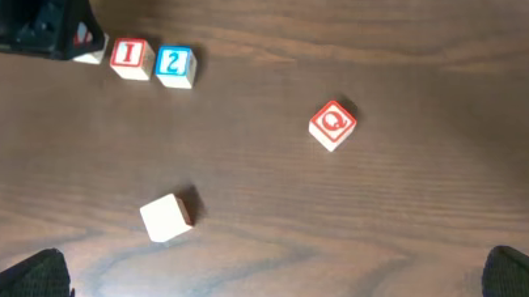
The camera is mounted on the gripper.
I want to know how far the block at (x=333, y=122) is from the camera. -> 373 millimetres
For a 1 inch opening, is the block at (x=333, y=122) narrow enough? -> No
